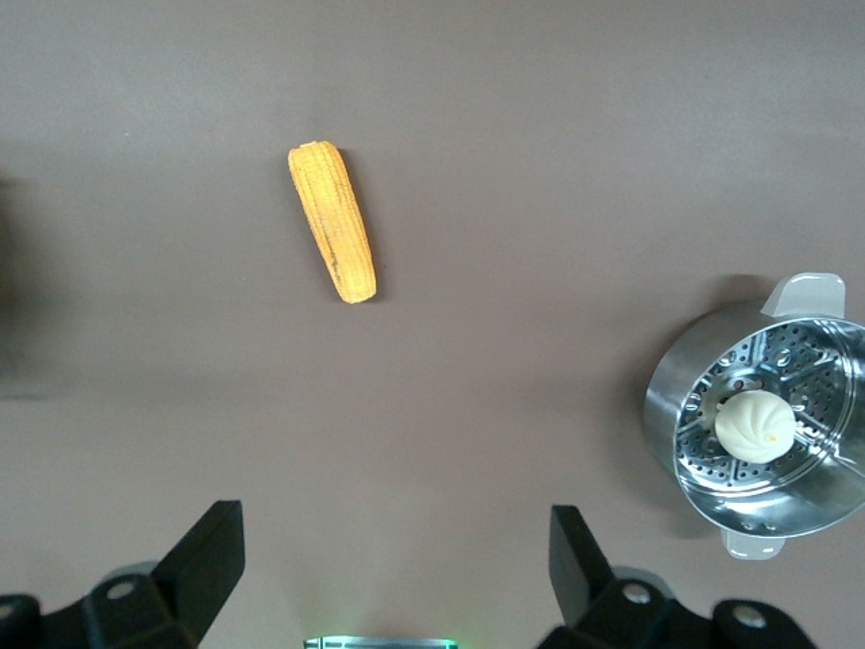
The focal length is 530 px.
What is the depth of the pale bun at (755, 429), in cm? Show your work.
Physical size ≈ 7.6 cm
Opposite edges: (755, 390), (755, 463)
Size in pixels = 463 - 390 = 73 px
Depth = focal length * physical size / size in pixels = 530 * 7.6 / 73 = 55.2 cm
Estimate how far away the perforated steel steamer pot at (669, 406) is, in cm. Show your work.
Physical size ≈ 25.3 cm
Opposite edges: (719, 310), (827, 527)
Size in pixels = sqrt((827 - 719)^2 + (527 - 310)^2) = 242 px
Depth = focal length * physical size / size in pixels = 530 * 25.3 / 242 = 55.4 cm
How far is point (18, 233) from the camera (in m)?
0.528
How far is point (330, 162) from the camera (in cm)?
47.3
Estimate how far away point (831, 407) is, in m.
0.570
